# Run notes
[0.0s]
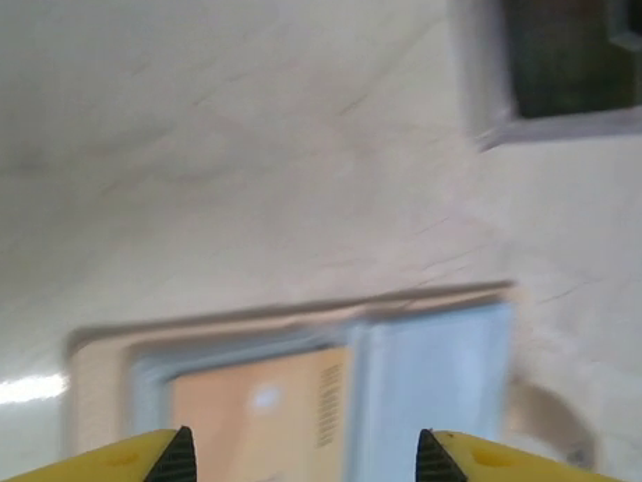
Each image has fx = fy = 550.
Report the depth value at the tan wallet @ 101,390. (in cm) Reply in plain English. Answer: It's 13.3 cm away.
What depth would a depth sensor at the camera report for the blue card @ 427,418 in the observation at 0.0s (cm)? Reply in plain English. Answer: Around 18.7 cm.
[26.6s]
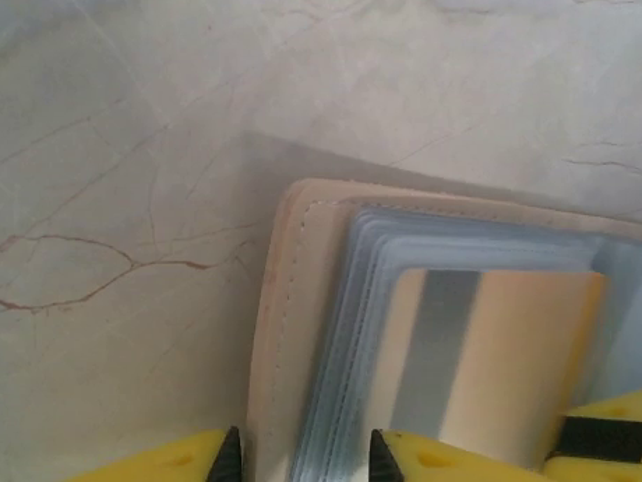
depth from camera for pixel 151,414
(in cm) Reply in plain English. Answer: It's roughly 9.3 cm from the lens.
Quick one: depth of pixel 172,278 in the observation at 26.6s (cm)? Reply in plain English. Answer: About 8.8 cm.
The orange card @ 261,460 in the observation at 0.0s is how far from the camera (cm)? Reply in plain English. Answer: Somewhere near 15.0 cm.
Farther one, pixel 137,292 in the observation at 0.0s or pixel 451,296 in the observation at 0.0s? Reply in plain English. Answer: Pixel 451,296 in the observation at 0.0s is more distant.
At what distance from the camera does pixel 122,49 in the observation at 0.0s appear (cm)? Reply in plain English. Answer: It's roughly 12.1 cm from the lens.
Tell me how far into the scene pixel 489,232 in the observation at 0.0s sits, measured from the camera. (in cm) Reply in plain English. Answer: 19.6 cm or so.
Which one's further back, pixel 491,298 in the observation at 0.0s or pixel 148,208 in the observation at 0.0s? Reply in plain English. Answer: Pixel 491,298 in the observation at 0.0s is further away.
